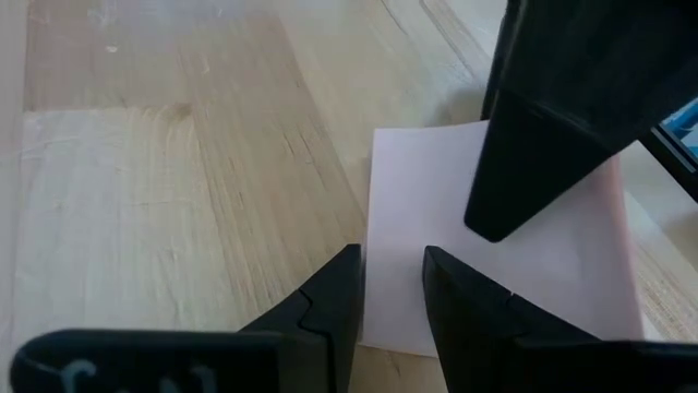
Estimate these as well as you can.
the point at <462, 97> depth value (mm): 125
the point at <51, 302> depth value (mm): 62
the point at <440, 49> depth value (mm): 134
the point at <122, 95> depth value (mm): 84
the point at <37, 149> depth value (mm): 72
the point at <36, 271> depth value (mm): 63
